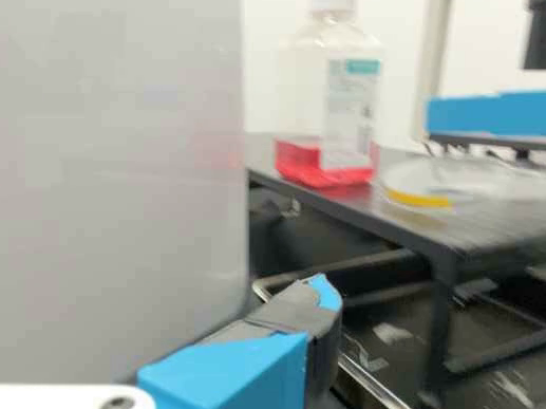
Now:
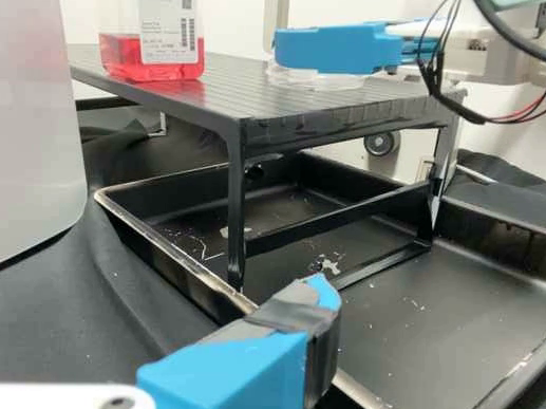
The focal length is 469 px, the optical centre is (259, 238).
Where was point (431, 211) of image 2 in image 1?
out of view
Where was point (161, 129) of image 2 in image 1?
[293, 209]
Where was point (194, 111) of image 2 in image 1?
[392, 230]
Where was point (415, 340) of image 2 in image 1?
out of view
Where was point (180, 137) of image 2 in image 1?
[313, 219]
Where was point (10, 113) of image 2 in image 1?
[196, 216]
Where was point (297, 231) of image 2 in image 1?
[498, 362]
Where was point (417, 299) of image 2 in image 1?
out of view
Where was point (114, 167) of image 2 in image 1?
[258, 251]
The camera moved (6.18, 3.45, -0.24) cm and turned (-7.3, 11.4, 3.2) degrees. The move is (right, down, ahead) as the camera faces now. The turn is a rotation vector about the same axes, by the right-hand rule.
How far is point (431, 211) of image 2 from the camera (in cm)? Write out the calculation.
Same point in image 1: out of view, so can't triangulate
Depth by eye ≈ 44.0 cm
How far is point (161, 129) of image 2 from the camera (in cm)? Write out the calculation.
Same point in image 1: (293, 209)
Lens distortion: small
With the camera's turn undone = (293, 209) rotated by (7.3, -11.4, -3.2) degrees = (196, 148)
Shift in x = 196 - 161 = 35 px
Pixels from centre = 196 - 259 = -63 px
Depth = (focal length × move right - pixels from centre × move ahead) / shift = (469 × 6.18 - (-63) × (-0.24)) / 35 = (2898.42 - 15.12) / 35 = 2883.3 / 35 = 82.4 cm
